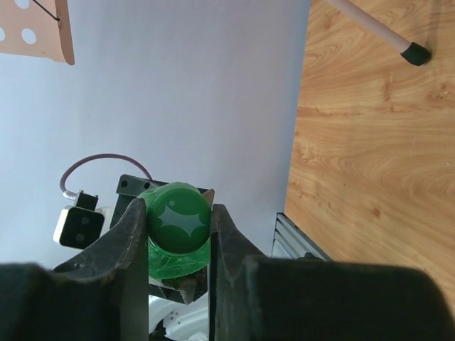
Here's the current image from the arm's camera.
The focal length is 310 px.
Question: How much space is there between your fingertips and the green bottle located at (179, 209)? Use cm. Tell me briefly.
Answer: The gap is 2.1 centimeters.

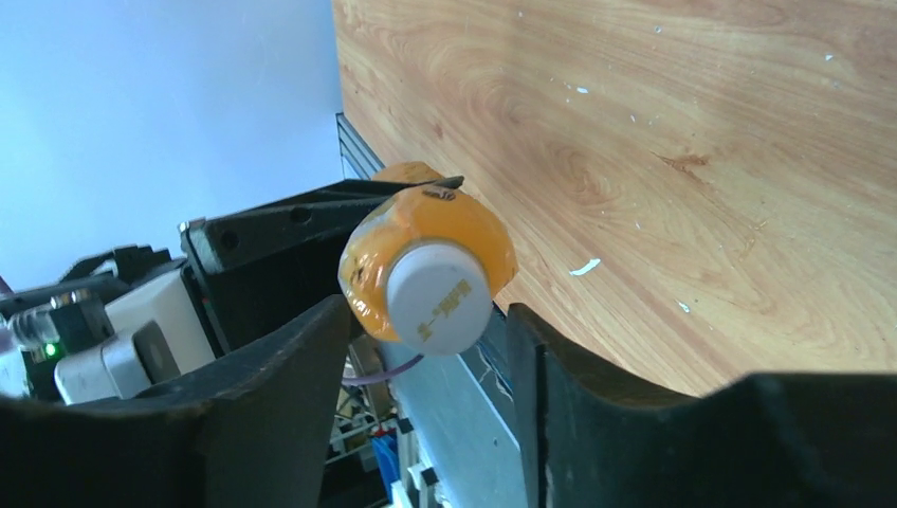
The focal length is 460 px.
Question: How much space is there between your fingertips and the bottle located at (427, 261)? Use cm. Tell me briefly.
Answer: The gap is 2.7 centimeters.

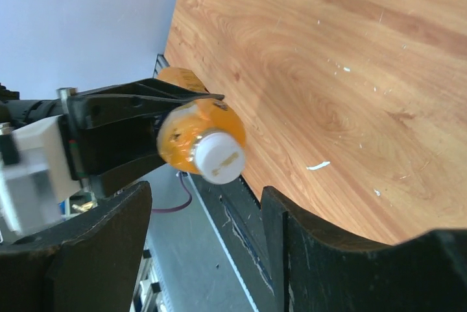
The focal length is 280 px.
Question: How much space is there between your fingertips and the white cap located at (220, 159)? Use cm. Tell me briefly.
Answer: The gap is 2.7 centimeters.

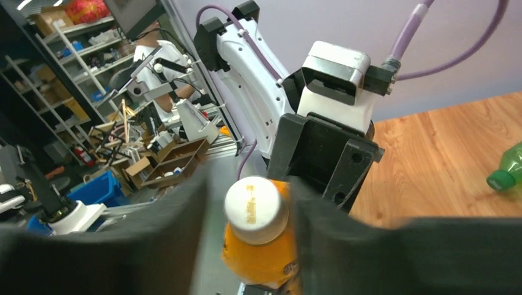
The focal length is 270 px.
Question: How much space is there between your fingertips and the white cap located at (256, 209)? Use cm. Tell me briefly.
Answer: The gap is 2.6 centimeters.

